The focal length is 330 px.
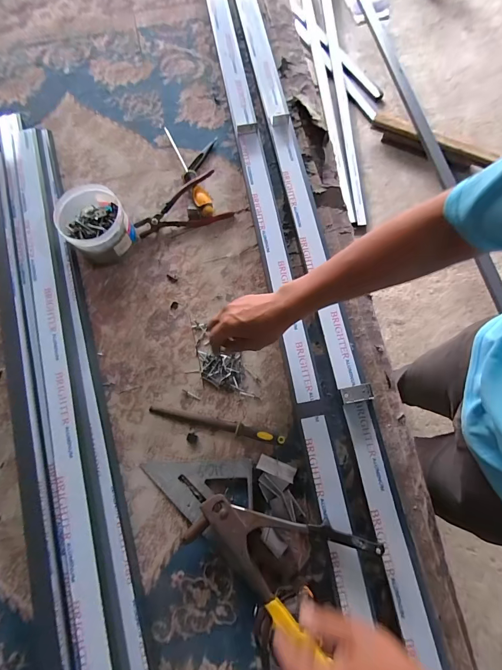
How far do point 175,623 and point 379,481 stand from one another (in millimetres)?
358

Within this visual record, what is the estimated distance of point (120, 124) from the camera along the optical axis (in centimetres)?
75.0

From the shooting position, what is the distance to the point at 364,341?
0.584m

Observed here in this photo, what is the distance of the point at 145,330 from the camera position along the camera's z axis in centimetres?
60.2

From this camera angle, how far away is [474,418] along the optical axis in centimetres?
46.2

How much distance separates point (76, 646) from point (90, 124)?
3.110ft

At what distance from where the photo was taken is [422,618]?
440mm

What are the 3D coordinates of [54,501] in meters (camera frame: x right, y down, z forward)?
(-0.289, 0.244, 0.484)

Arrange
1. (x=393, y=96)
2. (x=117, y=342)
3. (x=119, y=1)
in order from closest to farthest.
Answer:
(x=117, y=342) < (x=119, y=1) < (x=393, y=96)

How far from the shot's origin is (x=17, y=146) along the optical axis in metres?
0.666

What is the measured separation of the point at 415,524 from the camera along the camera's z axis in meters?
0.497

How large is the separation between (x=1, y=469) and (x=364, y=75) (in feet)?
7.573

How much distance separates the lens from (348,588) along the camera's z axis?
485mm

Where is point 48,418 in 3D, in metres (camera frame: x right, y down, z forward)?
(-0.312, 0.129, 0.510)

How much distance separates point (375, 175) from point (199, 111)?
1182 mm

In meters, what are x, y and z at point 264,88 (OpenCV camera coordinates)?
(0.030, -0.553, 0.742)

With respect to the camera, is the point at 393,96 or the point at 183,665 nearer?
the point at 183,665

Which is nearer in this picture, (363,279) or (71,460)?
(363,279)

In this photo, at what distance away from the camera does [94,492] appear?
48.9cm

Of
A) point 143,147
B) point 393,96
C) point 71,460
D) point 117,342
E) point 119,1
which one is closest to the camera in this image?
point 71,460

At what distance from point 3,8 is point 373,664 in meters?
1.539

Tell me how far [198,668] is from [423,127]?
2.100m

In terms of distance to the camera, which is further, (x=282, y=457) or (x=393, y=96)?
(x=393, y=96)
